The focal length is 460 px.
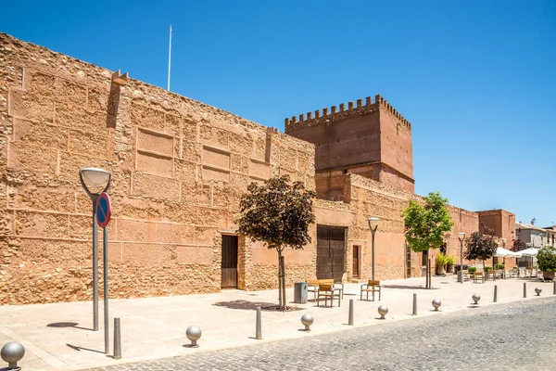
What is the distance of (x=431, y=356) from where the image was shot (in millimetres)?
7969

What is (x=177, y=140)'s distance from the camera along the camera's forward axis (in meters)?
17.4

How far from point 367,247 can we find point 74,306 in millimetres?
18626

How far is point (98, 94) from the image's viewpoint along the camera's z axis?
15.2m

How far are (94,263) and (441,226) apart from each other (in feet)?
65.6

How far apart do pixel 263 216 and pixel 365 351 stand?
6.15 metres

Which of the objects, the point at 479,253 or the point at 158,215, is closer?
the point at 158,215

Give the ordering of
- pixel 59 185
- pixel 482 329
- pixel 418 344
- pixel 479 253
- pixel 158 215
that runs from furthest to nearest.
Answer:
pixel 479 253 > pixel 158 215 > pixel 59 185 > pixel 482 329 > pixel 418 344

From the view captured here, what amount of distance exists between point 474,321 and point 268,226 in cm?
626

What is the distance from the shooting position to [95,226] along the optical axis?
365 inches

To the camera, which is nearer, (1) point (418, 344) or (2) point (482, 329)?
(1) point (418, 344)

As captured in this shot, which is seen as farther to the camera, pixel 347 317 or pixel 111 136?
pixel 111 136

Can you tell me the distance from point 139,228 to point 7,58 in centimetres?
645

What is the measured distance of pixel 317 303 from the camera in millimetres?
15312

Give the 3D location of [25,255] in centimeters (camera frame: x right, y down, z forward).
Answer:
(-710, 197, 1301)

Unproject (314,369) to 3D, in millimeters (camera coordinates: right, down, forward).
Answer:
(548, 2755, 6926)

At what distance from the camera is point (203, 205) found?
59.5 ft

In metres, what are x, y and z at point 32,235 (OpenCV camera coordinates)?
(-7.00, 1.42, 13.20)

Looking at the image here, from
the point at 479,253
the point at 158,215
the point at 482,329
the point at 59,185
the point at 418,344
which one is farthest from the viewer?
the point at 479,253

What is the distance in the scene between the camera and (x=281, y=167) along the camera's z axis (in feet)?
72.5

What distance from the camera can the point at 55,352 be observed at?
7.57 metres

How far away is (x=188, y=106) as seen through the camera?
18.0 meters

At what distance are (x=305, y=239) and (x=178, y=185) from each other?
5.78 metres
